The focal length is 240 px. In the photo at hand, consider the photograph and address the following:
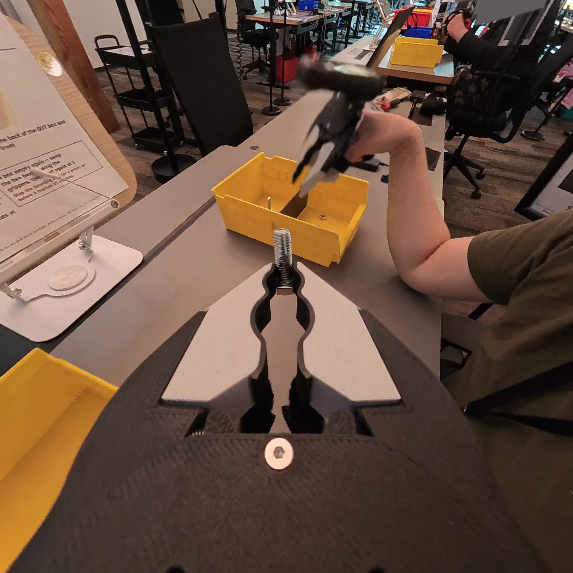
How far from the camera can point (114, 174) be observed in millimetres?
396

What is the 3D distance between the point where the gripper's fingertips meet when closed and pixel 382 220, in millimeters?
567

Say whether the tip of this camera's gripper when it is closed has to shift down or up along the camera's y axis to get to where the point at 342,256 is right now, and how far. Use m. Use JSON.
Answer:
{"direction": "up", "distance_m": 0.050}

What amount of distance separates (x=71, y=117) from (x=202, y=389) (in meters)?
0.483

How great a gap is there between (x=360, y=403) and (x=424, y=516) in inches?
0.94

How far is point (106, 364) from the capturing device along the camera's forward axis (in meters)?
0.368

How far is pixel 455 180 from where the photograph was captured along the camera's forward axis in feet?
7.234

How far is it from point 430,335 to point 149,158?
2.655 m

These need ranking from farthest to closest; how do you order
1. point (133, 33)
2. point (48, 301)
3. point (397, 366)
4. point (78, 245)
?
point (133, 33) → point (78, 245) → point (48, 301) → point (397, 366)

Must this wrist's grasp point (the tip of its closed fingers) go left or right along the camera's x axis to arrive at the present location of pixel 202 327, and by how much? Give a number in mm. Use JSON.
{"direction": "left", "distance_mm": 30}

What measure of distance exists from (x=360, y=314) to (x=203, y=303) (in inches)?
15.65

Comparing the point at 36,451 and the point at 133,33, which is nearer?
the point at 36,451

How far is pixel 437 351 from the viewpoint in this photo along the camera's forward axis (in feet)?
1.347

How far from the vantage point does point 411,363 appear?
7.4cm

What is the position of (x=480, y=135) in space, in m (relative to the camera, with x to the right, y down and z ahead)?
(1.428, -1.110, 1.769)

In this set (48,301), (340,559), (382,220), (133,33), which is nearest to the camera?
(340,559)

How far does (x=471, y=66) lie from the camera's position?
5.193 feet

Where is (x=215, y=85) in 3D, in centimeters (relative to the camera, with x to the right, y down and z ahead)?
(-28.7, -81.0, 96.8)

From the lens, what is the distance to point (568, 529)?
220 millimetres

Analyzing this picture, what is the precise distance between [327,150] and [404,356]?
38.6 centimetres

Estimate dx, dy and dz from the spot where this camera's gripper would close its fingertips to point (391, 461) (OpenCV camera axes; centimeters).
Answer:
(2.2, 5.0, -10.4)

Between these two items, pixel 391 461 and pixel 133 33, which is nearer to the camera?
pixel 391 461

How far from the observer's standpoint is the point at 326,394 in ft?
0.221

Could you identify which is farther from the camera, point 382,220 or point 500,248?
point 382,220

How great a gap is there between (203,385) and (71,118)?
1.582 feet

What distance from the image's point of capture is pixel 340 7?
173.08 inches

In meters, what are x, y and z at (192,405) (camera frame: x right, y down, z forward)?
(-0.025, 0.032, 0.064)
